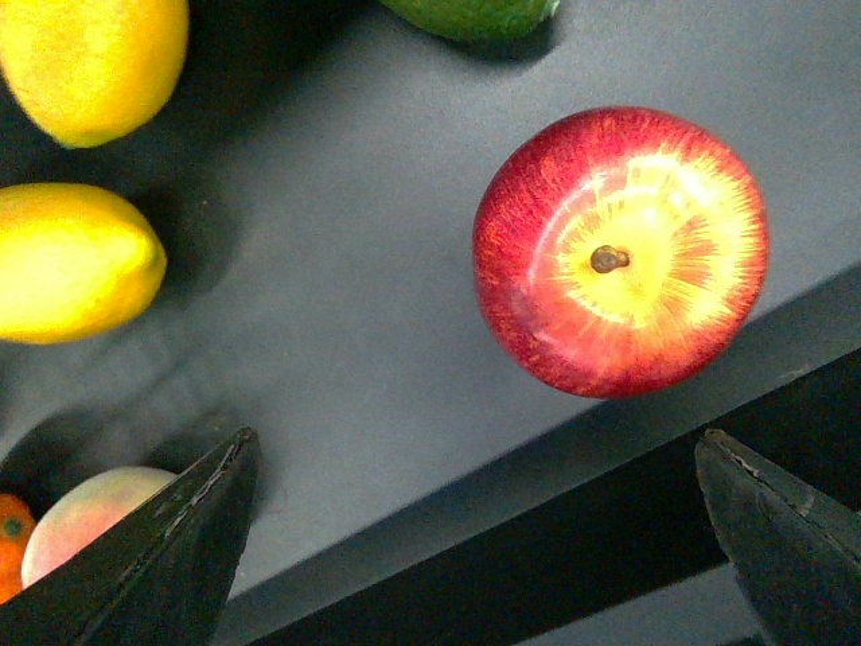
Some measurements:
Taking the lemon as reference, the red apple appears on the right side in the photo.
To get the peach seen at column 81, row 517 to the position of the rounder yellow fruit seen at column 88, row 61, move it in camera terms 4.1 cm right, 17.0 cm up and 5.8 cm back.
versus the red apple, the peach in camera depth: farther
